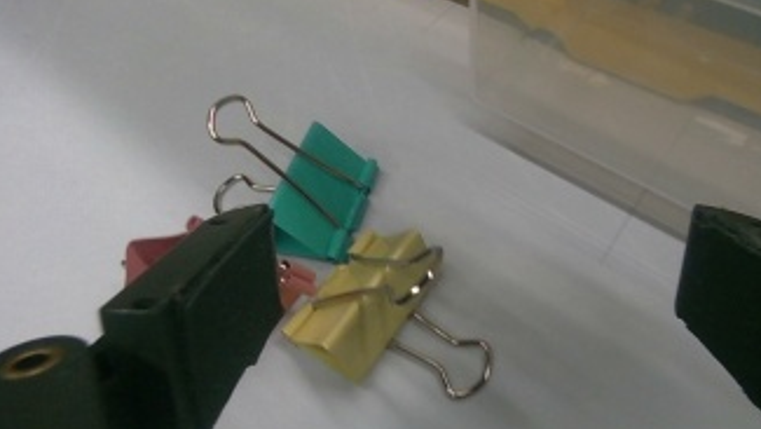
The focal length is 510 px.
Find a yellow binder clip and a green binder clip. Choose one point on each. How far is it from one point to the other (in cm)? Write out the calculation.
Yellow binder clip: at (345, 324), depth ≈ 13.0 cm
Green binder clip: at (319, 200), depth ≈ 16.2 cm
Difference across the image ≈ 3.6 cm
Depth difference = 16.2 - 13.0 = 3.2 cm
Total distance = √(difference across the image² + depth difference²) = √(3.6² + 3.2²) = 4.8 cm
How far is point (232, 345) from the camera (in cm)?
7.6
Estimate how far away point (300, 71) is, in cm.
22.0
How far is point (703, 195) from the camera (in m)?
0.18
